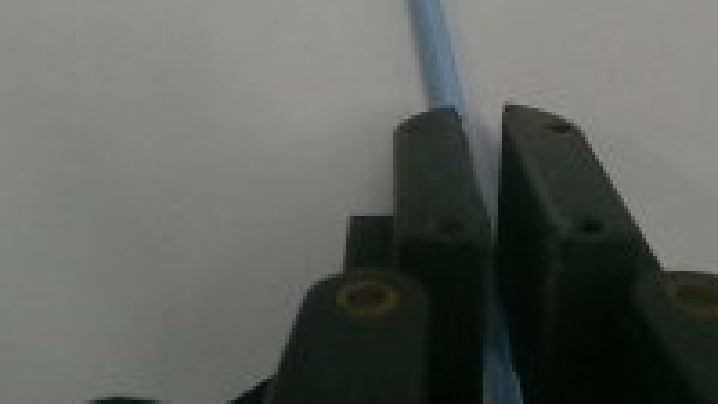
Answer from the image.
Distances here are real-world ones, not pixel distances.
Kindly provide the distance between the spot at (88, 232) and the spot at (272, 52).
3.8 cm
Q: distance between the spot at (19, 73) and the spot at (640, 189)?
9.5 cm
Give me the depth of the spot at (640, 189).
11.1 cm
